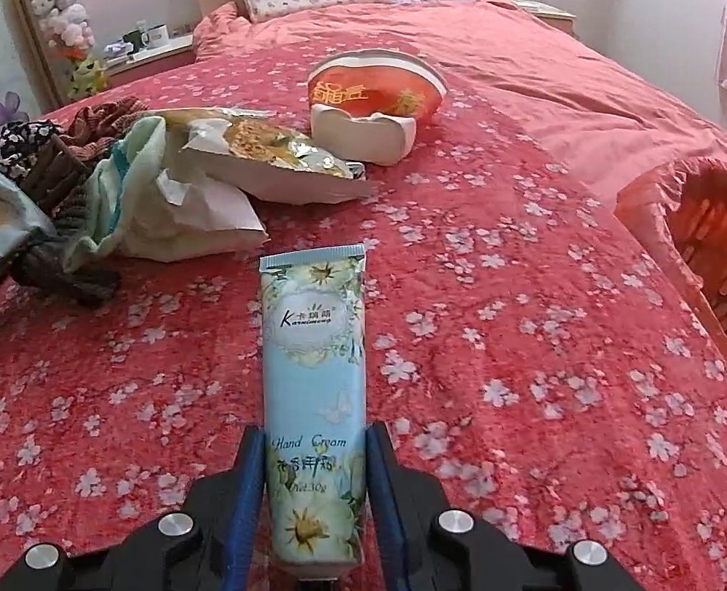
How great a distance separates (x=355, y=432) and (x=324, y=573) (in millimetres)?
35

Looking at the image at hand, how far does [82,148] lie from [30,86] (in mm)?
2085

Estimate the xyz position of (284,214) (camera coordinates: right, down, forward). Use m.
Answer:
(-0.038, -0.040, 0.214)

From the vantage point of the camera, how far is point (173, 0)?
1690mm

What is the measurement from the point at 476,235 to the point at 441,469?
0.11 metres

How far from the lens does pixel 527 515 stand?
0.11 meters

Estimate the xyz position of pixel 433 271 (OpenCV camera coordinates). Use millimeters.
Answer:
(29, -10, 184)

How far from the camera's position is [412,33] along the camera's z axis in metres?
1.38

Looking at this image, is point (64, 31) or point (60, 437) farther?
point (64, 31)

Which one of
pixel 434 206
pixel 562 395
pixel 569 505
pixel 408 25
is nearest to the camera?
pixel 569 505

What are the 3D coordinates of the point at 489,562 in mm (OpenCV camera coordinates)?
(22, 43, 63)

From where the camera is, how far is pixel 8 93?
1.33m

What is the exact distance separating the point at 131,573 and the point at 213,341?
112mm

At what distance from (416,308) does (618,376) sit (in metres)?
0.08

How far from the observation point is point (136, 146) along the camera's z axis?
0.548 ft

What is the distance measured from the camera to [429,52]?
1.21 metres

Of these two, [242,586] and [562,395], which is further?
[562,395]

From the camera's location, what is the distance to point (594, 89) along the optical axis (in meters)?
1.03

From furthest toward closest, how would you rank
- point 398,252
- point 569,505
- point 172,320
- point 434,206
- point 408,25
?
point 408,25 → point 434,206 → point 398,252 → point 172,320 → point 569,505

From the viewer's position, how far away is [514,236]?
0.20m

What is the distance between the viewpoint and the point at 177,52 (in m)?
1.61

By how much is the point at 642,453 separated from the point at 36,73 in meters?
2.52

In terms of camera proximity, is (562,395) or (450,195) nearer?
(562,395)
